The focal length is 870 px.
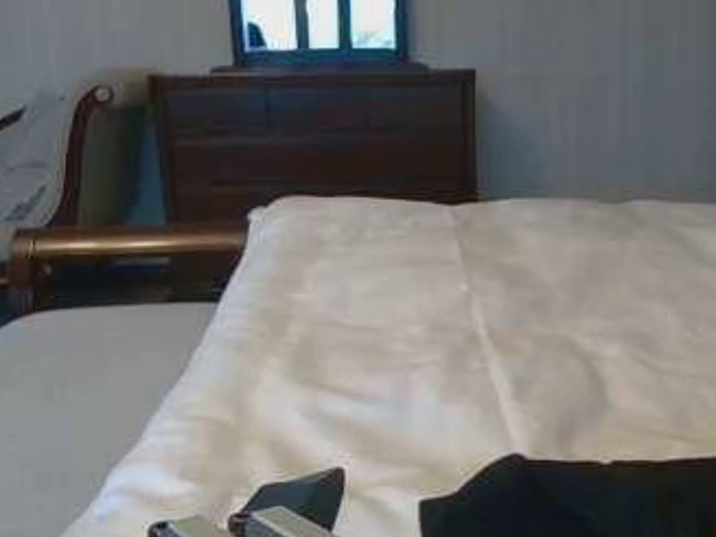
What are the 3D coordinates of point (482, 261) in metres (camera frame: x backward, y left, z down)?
(-1.163, -0.170, -0.008)

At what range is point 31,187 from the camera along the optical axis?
3164mm

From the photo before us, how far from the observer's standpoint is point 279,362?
82.4 cm

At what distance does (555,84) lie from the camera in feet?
11.977

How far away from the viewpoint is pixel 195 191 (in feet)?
10.732

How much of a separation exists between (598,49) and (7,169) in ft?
7.722

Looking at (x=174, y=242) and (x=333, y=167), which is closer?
(x=174, y=242)

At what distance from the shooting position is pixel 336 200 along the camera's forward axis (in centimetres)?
173.1

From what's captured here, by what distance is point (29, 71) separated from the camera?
12.066ft

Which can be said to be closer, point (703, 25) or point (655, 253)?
point (655, 253)

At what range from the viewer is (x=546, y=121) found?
12.095ft

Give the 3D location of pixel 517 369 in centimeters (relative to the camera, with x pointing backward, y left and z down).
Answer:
(-75.0, -14.1, 8.9)

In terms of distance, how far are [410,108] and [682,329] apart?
7.976ft

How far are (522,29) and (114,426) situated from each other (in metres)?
2.899

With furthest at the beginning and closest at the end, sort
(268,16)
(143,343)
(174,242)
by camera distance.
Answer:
(268,16) → (174,242) → (143,343)

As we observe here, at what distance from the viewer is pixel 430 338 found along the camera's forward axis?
857 millimetres

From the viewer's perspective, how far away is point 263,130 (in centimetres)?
321.8

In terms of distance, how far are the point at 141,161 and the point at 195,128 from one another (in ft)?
1.421

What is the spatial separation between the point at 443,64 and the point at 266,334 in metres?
2.891

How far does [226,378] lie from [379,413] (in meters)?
0.169

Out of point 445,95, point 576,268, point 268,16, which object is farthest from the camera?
point 268,16

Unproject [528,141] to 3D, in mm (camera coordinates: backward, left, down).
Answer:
(-3707, -743, -550)
